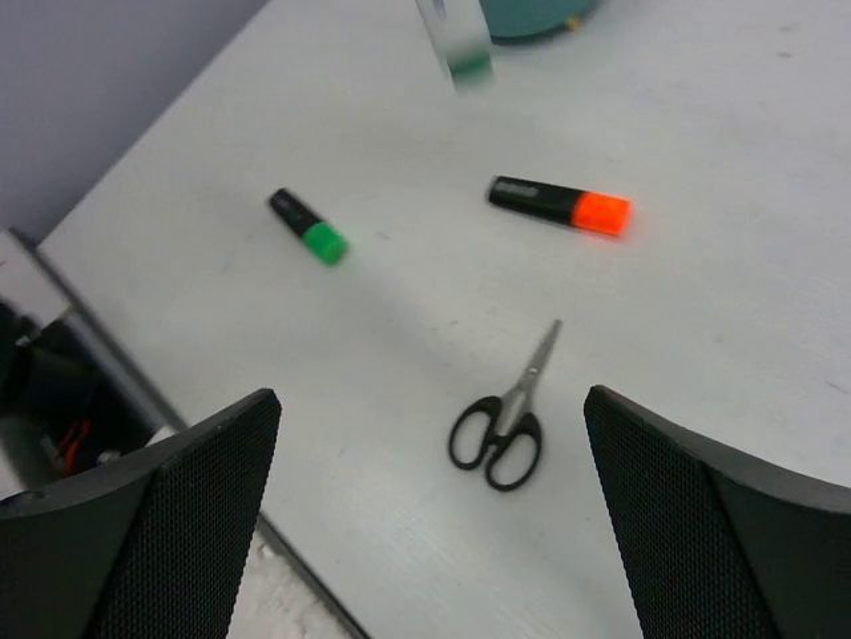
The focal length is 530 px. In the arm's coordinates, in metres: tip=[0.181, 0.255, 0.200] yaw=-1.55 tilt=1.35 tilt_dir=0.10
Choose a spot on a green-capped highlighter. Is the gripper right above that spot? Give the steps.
Green-capped highlighter: at (311, 229)
Going straight down, the gripper lands at: (541, 492)
Error right in the picture ≈ -0.168 m
Error up in the picture ≈ 0.217 m
Picture right, in the arm's axes = (cos(yaw), sin(yaw)) = (cos(-1.55), sin(-1.55)) = (0.021, -1.000)
Picture up, in the arm's axes = (-sin(yaw), cos(yaw)) = (1.000, 0.021)
Move = error right × picture right + error up × picture up = -0.168 × (0.021, -1.000) + 0.217 × (1.000, 0.021) = (0.213, 0.173) m
New position = tip + move = (0.181, 0.255) + (0.213, 0.173) = (0.394, 0.428) m
Distance to move = √(0.213² + 0.173²) = 0.274 m
Lined up (within 0.02 m)? 0.274 ≥ 0.02, so no
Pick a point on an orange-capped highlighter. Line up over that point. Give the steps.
Orange-capped highlighter: at (572, 207)
Going straight down, the gripper lands at: (541, 492)
Error right in the picture ≈ 0.042 m
Error up in the picture ≈ 0.188 m
Picture right, in the arm's axes = (cos(yaw), sin(yaw)) = (cos(-1.55), sin(-1.55)) = (0.021, -1.000)
Picture up, in the arm's axes = (-sin(yaw), cos(yaw)) = (1.000, 0.021)
Move = error right × picture right + error up × picture up = 0.042 × (0.021, -1.000) + 0.188 × (1.000, 0.021) = (0.189, -0.038) m
New position = tip + move = (0.181, 0.255) + (0.189, -0.038) = (0.370, 0.217) m
Distance to move = √(0.189² + (-0.038)²) = 0.193 m
Already lined up (within 0.02 m)? 0.193 ≥ 0.02, so no
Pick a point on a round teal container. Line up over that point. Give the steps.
Round teal container: at (527, 20)
Going straight down, the gripper lands at: (541, 492)
Error right in the picture ≈ 0.029 m, ignoring height (the point only appears left of the landing spot because of the viewpoint)
Error up in the picture ≈ 0.375 m
Picture right, in the arm's axes = (cos(yaw), sin(yaw)) = (cos(-1.55), sin(-1.55)) = (0.021, -1.000)
Picture up, in the arm's axes = (-sin(yaw), cos(yaw)) = (1.000, 0.021)
Move = error right × picture right + error up × picture up = 0.029 × (0.021, -1.000) + 0.375 × (1.000, 0.021) = (0.376, -0.021) m
New position = tip + move = (0.181, 0.255) + (0.376, -0.021) = (0.557, 0.234) m
Distance to move = √(0.376² + (-0.021)²) = 0.377 m
Already lined up (within 0.02 m)? 0.377 ≥ 0.02, so no
